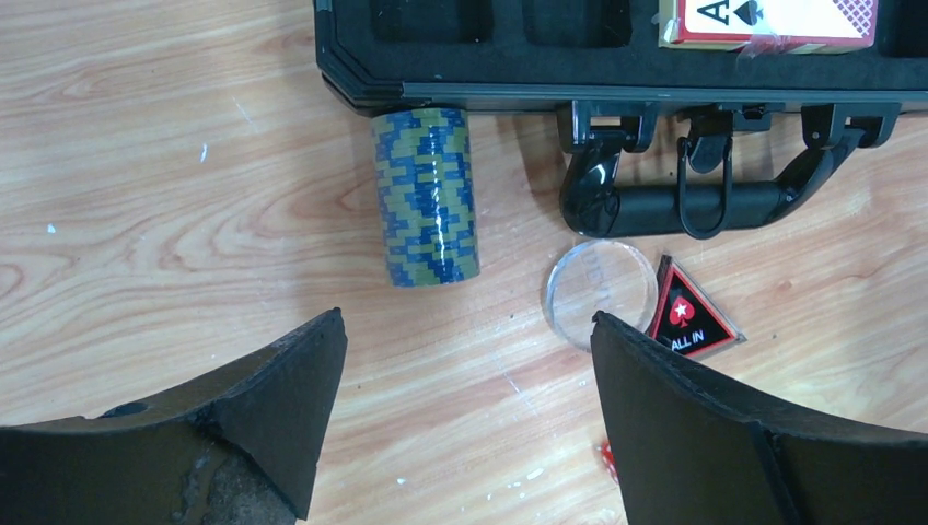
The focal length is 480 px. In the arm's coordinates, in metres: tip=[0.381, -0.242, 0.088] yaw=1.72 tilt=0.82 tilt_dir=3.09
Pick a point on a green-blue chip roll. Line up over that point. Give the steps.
Green-blue chip roll: pixel (427, 195)
Going straight down, the gripper lands at: (434, 289)
Gap right in the picture ≈ -0.009 m
Gap up in the picture ≈ 0.041 m
Picture right, in the arm's axes = (cos(yaw), sin(yaw)) = (cos(1.72), sin(1.72)) = (-0.149, 0.989)
Picture up, in the arm's axes = (-sin(yaw), cos(yaw)) = (-0.989, -0.149)
Move = gap right * picture right + gap up * picture up = -0.009 * (-0.149, 0.989) + 0.041 * (-0.989, -0.149) = (-0.039, -0.015) m
Target = tip + move = (0.381, -0.242) + (-0.039, -0.015) = (0.342, -0.257) m
Length of the move = sqrt((-0.039)^2 + (-0.015)^2) = 0.042 m
Lined up already (within 0.02 m)? 0.042 >= 0.02, so no
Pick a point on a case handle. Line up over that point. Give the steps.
Case handle: pixel (677, 202)
Going straight down, the gripper lands at: (434, 289)
Gap right in the picture ≈ 0.108 m
Gap up in the picture ≈ 0.042 m
Picture right, in the arm's axes = (cos(yaw), sin(yaw)) = (cos(1.72), sin(1.72)) = (-0.149, 0.989)
Picture up, in the arm's axes = (-sin(yaw), cos(yaw)) = (-0.989, -0.149)
Move = gap right * picture right + gap up * picture up = 0.108 * (-0.149, 0.989) + 0.042 * (-0.989, -0.149) = (-0.058, 0.101) m
Target = tip + move = (0.381, -0.242) + (-0.058, 0.101) = (0.323, -0.141) m
Length of the move = sqrt((-0.058)^2 + 0.101^2) = 0.116 m
Lined up already (within 0.02 m)? 0.116 >= 0.02, so no
